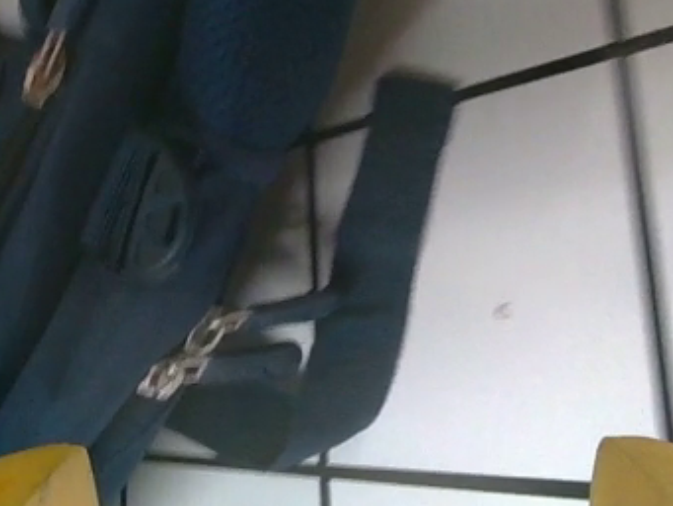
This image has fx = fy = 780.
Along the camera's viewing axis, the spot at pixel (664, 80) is 0.175 m out.
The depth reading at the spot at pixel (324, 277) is 0.236 m.
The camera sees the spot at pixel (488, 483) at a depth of 0.197 m.
